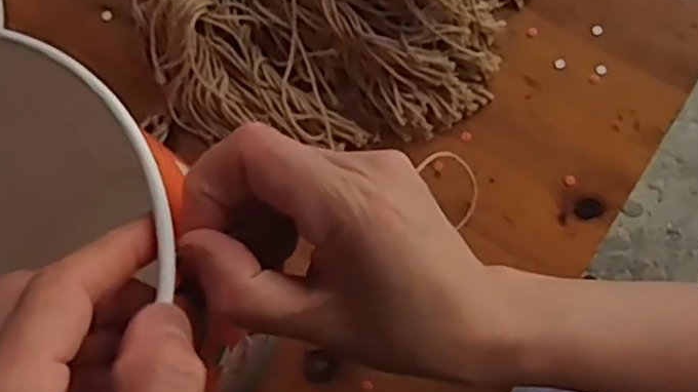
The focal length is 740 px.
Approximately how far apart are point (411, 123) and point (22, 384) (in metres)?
0.25

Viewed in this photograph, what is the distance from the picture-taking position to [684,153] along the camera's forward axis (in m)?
1.07

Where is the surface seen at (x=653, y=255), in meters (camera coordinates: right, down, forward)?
(0.446, 0.085, 1.031)

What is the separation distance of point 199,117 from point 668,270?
2.740ft

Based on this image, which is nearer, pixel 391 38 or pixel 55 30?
pixel 391 38

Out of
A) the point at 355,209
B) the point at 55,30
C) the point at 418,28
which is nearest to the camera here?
the point at 355,209

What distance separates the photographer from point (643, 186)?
1.07 m

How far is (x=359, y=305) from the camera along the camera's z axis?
237 millimetres

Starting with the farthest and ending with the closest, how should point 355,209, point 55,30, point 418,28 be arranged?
point 55,30 → point 418,28 → point 355,209

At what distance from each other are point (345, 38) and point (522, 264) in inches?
5.73

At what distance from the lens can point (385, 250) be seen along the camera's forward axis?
0.23 meters

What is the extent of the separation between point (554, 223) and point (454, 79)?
3.57 inches

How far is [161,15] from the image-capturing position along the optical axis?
1.280ft

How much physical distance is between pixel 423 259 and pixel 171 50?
0.679ft

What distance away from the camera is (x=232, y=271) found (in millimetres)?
233

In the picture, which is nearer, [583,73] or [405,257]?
[405,257]

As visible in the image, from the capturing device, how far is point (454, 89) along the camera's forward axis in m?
0.39

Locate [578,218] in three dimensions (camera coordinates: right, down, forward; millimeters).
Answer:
(119, 11, 371)

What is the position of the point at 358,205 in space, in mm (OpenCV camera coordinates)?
(3, 3, 227)

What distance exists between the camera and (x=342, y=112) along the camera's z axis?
1.304ft

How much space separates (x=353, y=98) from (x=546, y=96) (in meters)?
0.10

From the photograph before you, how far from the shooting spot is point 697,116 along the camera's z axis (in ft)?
3.56

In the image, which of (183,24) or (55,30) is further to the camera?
(55,30)
